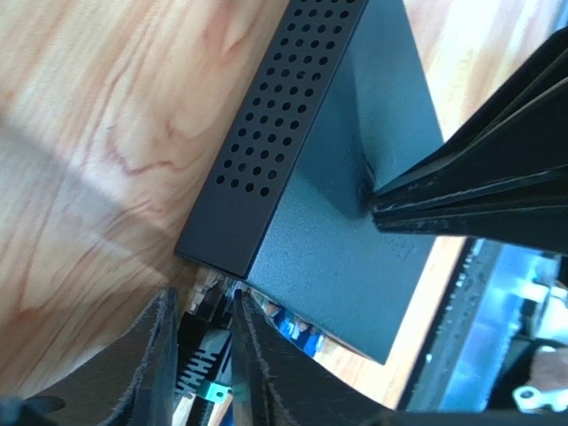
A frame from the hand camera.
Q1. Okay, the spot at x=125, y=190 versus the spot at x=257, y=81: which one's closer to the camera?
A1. spot at x=125, y=190

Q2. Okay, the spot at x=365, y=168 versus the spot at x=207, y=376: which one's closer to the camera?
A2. spot at x=207, y=376

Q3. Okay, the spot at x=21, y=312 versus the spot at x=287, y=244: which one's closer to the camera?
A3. spot at x=21, y=312

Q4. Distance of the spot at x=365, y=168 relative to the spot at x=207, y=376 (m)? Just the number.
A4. 0.085

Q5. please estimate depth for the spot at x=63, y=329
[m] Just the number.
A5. 0.119

